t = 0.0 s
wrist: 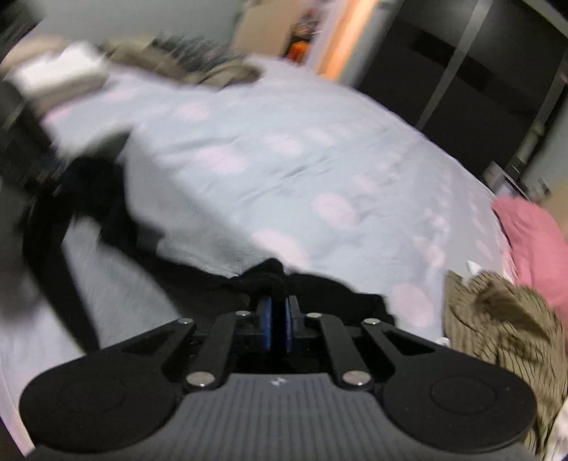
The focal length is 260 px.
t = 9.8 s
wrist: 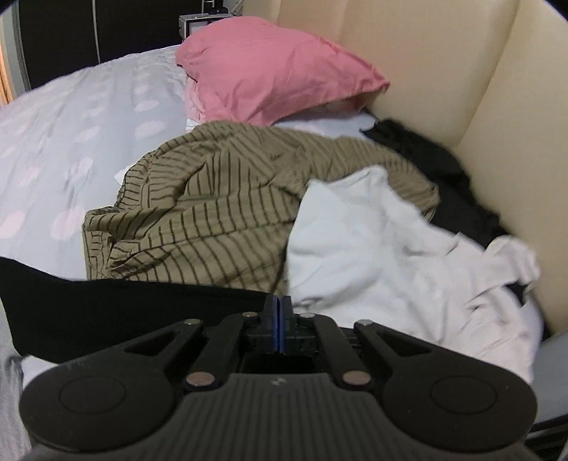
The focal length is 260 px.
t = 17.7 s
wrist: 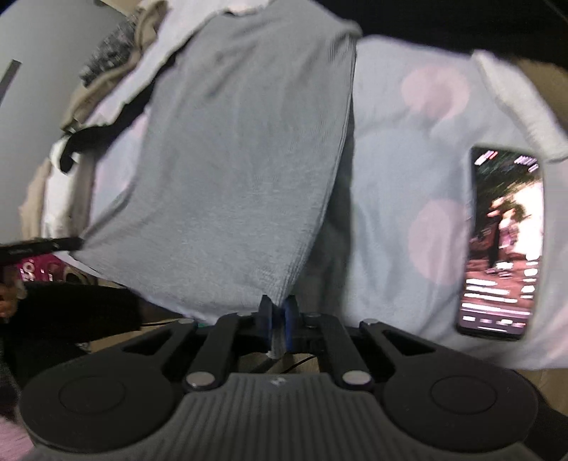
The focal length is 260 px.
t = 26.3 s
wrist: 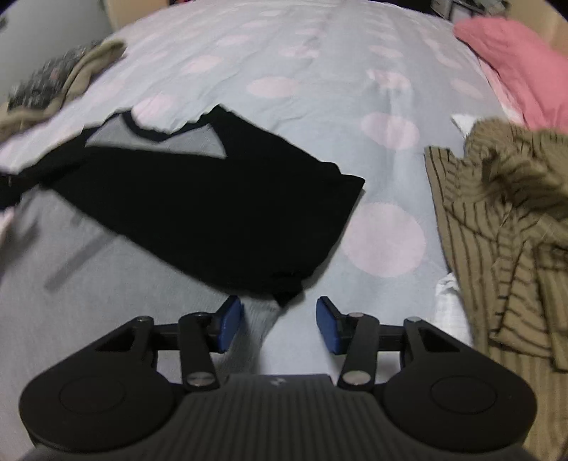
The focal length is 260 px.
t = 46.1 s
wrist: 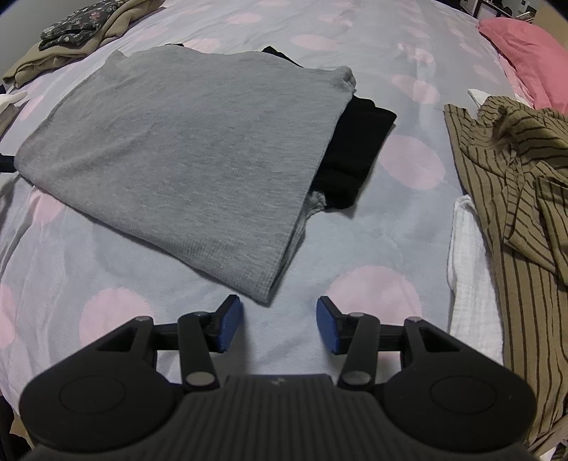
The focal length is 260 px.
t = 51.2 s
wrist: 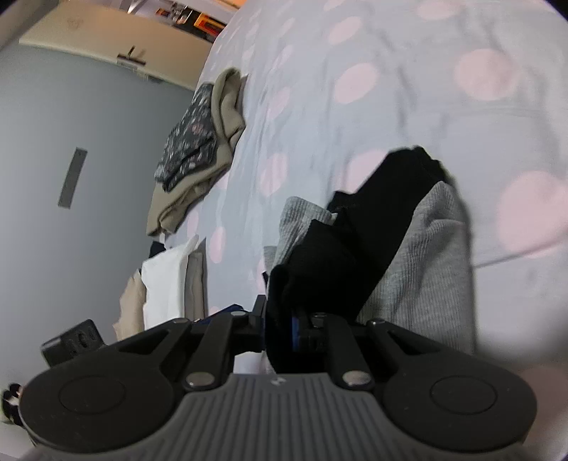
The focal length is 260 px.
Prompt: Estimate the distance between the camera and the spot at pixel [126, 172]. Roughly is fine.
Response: 1.6 m

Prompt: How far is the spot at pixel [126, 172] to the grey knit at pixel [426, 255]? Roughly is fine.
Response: 1.9 m

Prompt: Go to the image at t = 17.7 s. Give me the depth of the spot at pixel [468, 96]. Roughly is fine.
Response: 0.2 m

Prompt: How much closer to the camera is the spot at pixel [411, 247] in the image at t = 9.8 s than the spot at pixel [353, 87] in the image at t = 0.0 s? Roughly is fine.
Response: 1.9 m

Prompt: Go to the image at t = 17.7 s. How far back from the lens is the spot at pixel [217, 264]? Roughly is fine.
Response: 0.3 m

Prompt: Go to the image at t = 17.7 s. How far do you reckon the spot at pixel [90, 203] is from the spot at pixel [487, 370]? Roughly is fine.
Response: 0.7 m

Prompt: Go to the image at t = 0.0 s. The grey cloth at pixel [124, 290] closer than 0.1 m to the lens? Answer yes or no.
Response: no

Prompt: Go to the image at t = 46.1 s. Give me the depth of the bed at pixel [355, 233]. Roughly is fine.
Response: 0.2 m

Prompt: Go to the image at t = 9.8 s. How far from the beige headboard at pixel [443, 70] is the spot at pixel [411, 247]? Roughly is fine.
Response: 0.4 m

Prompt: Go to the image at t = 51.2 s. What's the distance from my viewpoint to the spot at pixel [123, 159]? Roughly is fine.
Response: 1.6 m

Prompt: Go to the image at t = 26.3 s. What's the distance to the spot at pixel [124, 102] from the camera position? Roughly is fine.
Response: 0.3 m

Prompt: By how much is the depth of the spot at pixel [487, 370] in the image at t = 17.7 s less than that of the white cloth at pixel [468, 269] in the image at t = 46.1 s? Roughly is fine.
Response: 0.1 m

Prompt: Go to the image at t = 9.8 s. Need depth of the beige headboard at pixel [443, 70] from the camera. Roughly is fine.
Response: 0.4 m

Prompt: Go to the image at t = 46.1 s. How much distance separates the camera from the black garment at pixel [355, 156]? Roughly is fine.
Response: 0.2 m

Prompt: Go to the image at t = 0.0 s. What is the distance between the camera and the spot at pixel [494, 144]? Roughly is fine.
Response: 1.7 m

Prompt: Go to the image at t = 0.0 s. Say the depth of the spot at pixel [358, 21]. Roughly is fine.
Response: 2.9 m

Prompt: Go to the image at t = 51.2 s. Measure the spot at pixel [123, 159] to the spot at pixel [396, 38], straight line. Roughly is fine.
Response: 1.9 m

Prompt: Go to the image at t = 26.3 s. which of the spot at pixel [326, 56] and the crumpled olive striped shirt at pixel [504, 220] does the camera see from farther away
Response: the spot at pixel [326, 56]

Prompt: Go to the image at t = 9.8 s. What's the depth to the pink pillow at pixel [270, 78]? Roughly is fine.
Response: 0.5 m

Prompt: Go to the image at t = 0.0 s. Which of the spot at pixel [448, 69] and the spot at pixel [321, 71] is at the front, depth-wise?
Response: the spot at pixel [448, 69]

